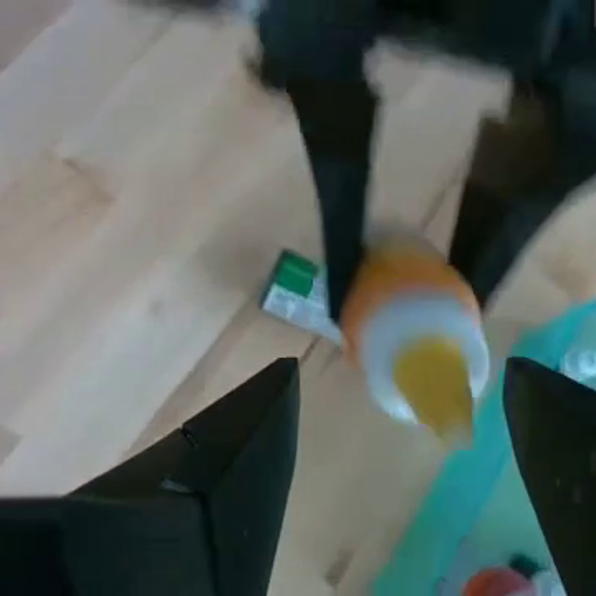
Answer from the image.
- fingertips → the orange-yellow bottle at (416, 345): 0.009m.
